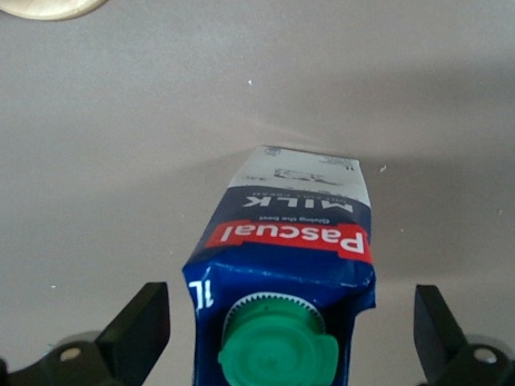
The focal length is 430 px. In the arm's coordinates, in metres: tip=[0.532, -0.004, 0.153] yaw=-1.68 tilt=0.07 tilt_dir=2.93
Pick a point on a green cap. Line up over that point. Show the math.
Green cap: pixel (276, 355)
Where the gripper would land: (291, 311)
Gap right in the picture ≈ -0.002 m
Gap up in the picture ≈ 0.007 m, ignoring height (the point only appears below the landing spot because of the viewpoint)
Picture right, in the arm's axes = (cos(yaw), sin(yaw)) = (cos(-1.68), sin(-1.68)) = (-0.109, -0.994)
Picture up, in the arm's axes = (-sin(yaw), cos(yaw)) = (0.994, -0.109)
Move = gap right * picture right + gap up * picture up = -0.002 * (-0.109, -0.994) + 0.007 * (0.994, -0.109) = (0.007, 0.001) m
Target = tip + move = (0.532, -0.004) + (0.007, 0.001) = (0.539, -0.003) m
Distance to move = sqrt(0.007^2 + 0.001^2) = 0.007 m
Already lined up (within 0.02 m)? 0.007 < 0.02, so yes
